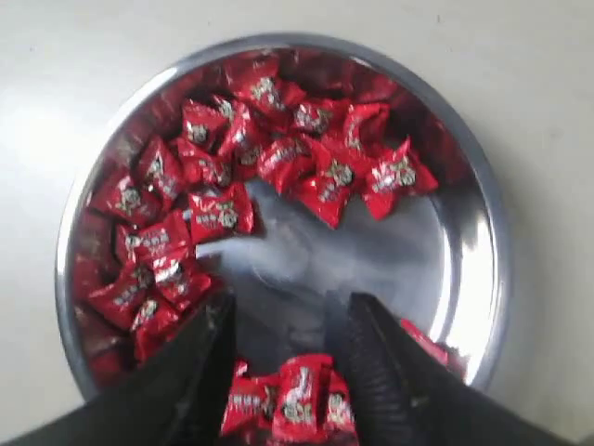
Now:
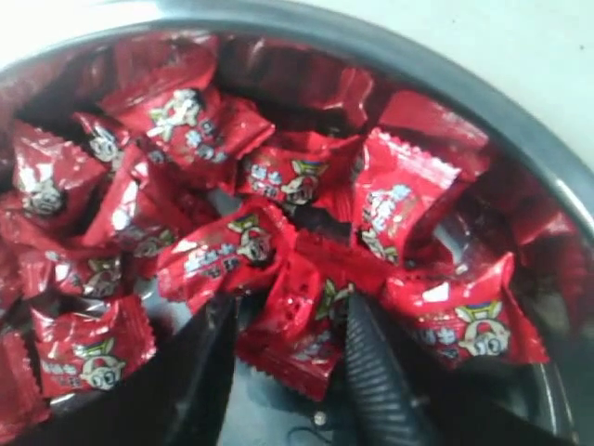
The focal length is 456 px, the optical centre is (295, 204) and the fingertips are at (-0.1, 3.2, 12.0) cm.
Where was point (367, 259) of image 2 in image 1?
[350, 151]
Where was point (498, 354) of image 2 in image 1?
[412, 183]
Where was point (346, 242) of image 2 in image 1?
[341, 148]
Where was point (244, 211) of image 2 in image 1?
[294, 136]
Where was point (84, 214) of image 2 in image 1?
[215, 143]
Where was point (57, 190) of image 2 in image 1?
[205, 130]
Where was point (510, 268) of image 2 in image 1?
[410, 142]
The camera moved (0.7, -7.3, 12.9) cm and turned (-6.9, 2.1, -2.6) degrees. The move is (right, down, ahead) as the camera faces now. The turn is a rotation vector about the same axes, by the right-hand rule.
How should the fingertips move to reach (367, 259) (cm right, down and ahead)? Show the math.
Match in image 1: (350, 151)
Lens distortion: small
With the camera's turn undone = (350, 151) rotated by (6.9, -2.1, 2.6) degrees = (338, 97)
Shift in y = 97 - 259 = -162 px
Pixels from centre = 97 - 204 = -107 px
Depth = (focal length * move down - pixels from centre * move ahead) / shift = (456 * (-7.3) - (-107) * 12.9) / (-162) = (-3328.8 - (-1380.3)) / (-162) = -1948.5 / (-162) = 12.0 cm
Right of the camera = (x - centre x) * depth / focal length = (367 - 295) * 12.0 / 456 = 1.9 cm
Down from the camera = (y - centre y) * depth / focal length = (259 - 204) * 12.0 / 456 = 1.4 cm
From the fingertips = (right, down, depth) - fingertips = (1.9, 1.4, 12.0) - (-0.1, 3.2, 12.0) = (2.0, -1.8, 0.0) cm
Would the fingertips close on that exact spot? maybe
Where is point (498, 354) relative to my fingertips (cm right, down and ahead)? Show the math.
Match in image 1: (412, 183)
Lens distortion: small
With the camera's turn undone = (412, 183) rotated by (6.9, -2.1, 2.6) degrees = (398, 133)
Shift in y = 133 - 354 = -221 px
Pixels from centre = 133 - 204 = -71 px
Depth = (focal length * move down - pixels from centre * move ahead) / shift = (456 * (-7.3) - (-71) * 12.9) / (-221) = (-3328.8 - (-915.9)) / (-221) = -2412.9 / (-221) = 10.9 cm
Right of the camera = (x - centre x) * depth / focal length = (498 - 295) * 10.9 / 456 = 4.9 cm
Down from the camera = (y - centre y) * depth / focal length = (354 - 204) * 10.9 / 456 = 3.6 cm
From the fingertips = (right, down, depth) - fingertips = (4.9, 3.6, 10.9) - (-0.1, 3.2, 12.0) = (5.0, 0.4, -1.1) cm
Would the fingertips close on that exact spot? maybe
